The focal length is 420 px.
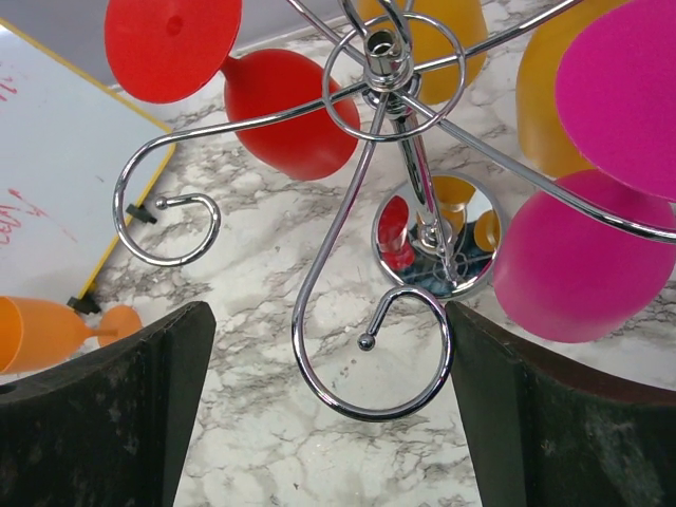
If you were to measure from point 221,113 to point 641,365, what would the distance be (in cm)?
58.2

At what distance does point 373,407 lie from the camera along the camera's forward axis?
45.8 centimetres

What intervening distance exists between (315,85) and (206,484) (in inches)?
18.89

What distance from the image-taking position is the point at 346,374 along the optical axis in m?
0.473

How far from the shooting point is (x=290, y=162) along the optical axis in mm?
295

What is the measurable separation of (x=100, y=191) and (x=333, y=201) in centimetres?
30.6

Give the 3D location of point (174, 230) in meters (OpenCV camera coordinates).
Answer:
(-0.230, -0.036, 0.570)

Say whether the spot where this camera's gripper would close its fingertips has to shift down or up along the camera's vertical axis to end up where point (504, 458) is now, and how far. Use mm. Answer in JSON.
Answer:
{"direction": "down", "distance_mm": 26}

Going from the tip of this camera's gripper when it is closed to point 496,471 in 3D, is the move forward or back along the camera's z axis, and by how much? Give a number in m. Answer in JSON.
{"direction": "back", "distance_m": 0.053}

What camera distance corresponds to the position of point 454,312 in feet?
0.437

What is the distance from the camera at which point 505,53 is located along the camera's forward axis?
0.477 meters

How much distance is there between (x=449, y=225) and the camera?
440 millimetres

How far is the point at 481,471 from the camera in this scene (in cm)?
10.8

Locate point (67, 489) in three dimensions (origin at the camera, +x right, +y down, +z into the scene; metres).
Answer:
(-0.049, 0.041, 0.072)

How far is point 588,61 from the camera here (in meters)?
0.126

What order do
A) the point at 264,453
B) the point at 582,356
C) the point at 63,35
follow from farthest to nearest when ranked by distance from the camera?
the point at 63,35 > the point at 264,453 > the point at 582,356

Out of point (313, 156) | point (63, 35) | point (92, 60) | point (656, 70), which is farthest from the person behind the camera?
point (92, 60)

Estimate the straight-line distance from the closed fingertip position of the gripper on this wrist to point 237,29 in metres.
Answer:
0.121

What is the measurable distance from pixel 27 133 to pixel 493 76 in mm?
551

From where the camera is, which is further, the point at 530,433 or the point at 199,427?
the point at 199,427

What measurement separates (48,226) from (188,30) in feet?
1.532

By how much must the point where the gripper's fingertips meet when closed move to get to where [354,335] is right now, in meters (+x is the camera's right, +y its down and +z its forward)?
(0.021, 0.071, 0.328)

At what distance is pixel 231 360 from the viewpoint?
1.692ft

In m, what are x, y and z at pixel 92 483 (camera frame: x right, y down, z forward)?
(-0.047, 0.043, 0.078)

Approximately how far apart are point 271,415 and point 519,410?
0.453 meters

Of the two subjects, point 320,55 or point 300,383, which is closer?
point 300,383

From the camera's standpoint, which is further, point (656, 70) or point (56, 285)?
point (56, 285)
